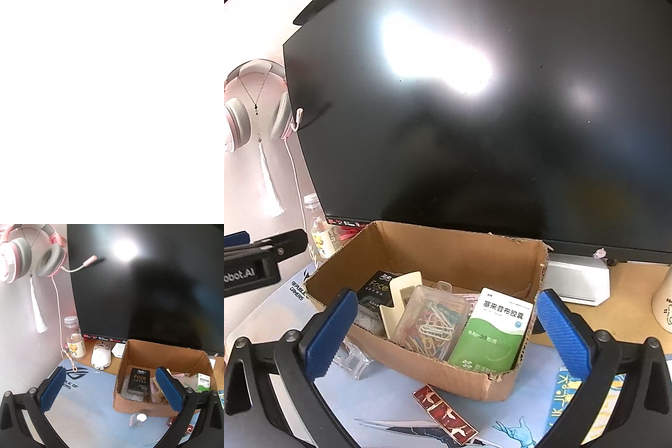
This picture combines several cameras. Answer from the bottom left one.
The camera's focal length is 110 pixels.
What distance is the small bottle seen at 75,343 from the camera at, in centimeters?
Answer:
Around 30.4cm.
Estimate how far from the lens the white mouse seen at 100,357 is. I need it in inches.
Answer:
The depth is 12.7in.
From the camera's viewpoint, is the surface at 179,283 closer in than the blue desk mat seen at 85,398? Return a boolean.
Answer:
True
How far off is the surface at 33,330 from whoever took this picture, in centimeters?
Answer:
The surface at 33,330 sits about 24.7cm away.
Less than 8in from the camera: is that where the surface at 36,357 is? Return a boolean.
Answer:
False
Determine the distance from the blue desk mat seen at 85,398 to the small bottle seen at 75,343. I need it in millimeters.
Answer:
Looks like 161mm.
